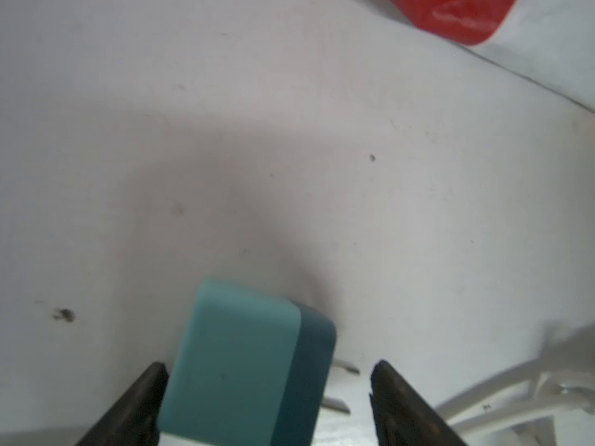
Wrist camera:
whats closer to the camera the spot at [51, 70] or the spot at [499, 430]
spot at [51, 70]
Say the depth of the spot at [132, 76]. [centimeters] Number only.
9.4
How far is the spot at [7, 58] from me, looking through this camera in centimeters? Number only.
8.1
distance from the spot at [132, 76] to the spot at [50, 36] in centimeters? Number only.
2.9
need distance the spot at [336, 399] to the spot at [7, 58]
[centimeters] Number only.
16.8
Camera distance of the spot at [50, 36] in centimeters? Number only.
8.6
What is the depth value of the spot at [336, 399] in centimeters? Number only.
11.6
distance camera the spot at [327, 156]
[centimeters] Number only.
11.7
